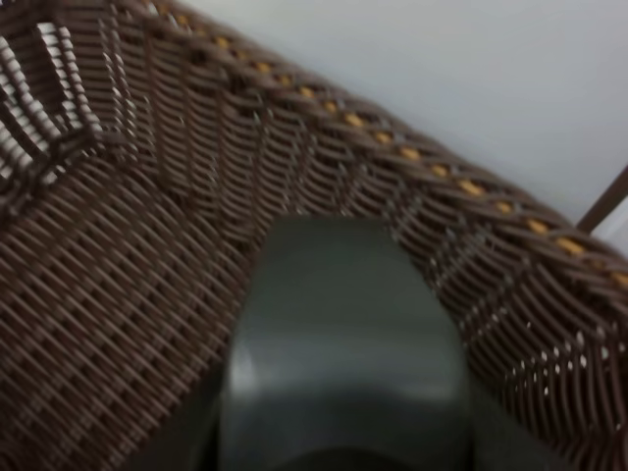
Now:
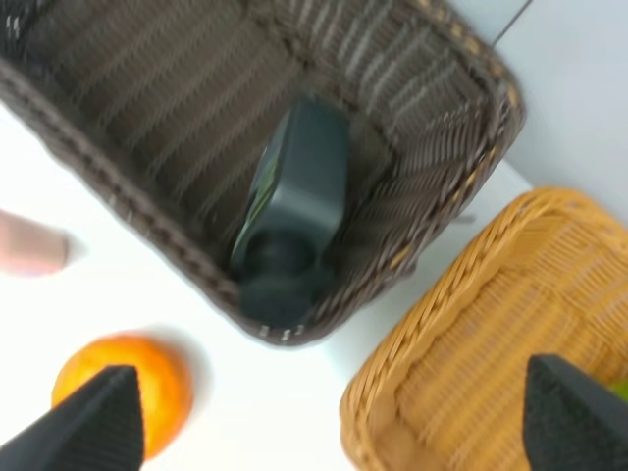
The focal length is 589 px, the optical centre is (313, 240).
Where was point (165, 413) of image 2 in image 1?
out of view
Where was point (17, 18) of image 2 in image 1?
out of view
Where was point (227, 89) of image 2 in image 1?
[207, 344]
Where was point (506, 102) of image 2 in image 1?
out of view
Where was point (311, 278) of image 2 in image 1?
out of view
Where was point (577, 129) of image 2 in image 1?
out of view
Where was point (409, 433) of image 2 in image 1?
out of view
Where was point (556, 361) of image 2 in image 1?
on the gripper
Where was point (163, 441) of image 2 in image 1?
out of view
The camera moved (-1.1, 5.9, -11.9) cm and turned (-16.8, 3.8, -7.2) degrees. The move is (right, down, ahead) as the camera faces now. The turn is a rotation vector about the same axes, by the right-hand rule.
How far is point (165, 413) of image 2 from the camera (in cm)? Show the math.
Same point in image 1: out of view, so can't triangulate
Depth ≈ 31.3 cm
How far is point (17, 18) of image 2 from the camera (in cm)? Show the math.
Same point in image 1: out of view, so can't triangulate
Depth ≈ 36.6 cm
